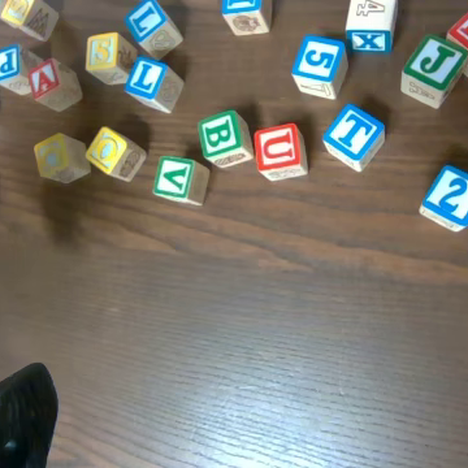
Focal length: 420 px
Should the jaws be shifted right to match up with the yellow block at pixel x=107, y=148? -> no
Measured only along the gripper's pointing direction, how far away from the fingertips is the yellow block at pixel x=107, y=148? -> Estimated 0.257 m.
